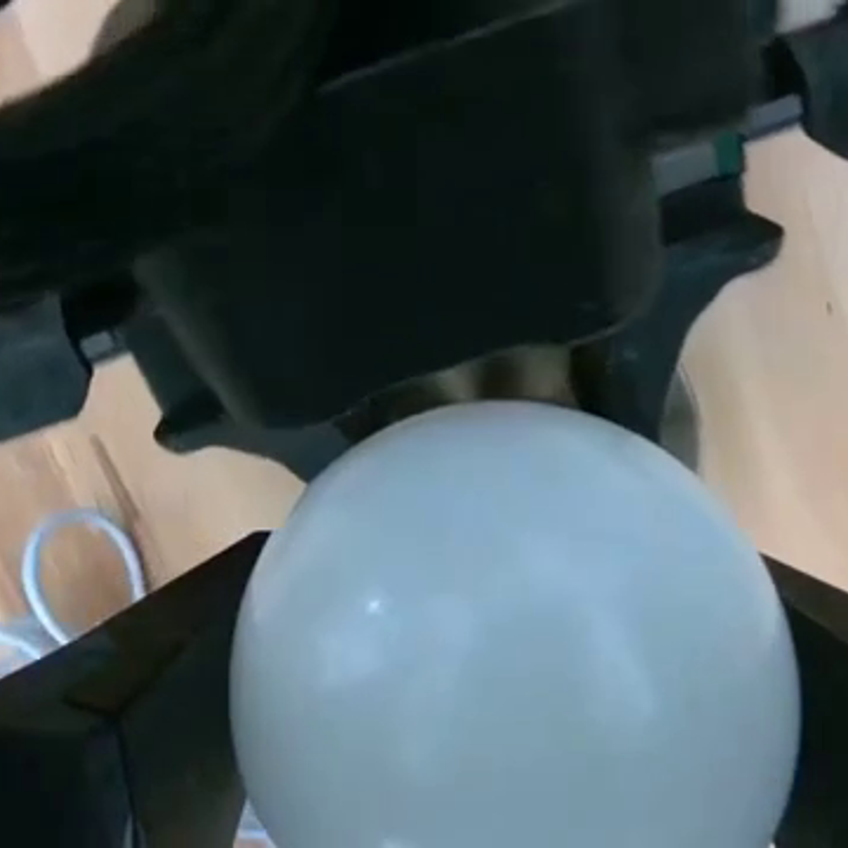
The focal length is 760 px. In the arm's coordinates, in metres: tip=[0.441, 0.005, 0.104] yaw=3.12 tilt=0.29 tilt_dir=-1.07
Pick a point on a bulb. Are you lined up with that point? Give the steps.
Bulb: at (519, 679)
Going straight down, the gripper lands at: (496, 558)
Offset right in the image: about 0.004 m
Offset up in the image: about -0.001 m
Image right, in the arm's axes = (cos(yaw), sin(yaw)) = (cos(3.12), sin(3.12)) = (-1.000, 0.022)
Image up, in the arm's axes = (-sin(yaw), cos(yaw)) = (-0.022, -1.000)
Move = offset right * image right + offset up * image up = 0.004 * (-1.000, 0.022) + (-0.001) * (-0.022, -1.000) = (-0.004, 0.001) m
Target = tip + move = (0.441, 0.005) + (-0.004, 0.001) = (0.437, 0.006) m
Distance to move = sqrt((-0.004)^2 + 0.001^2) = 0.004 m
Lined up (within 0.02 m)? 0.004 < 0.02, so yes
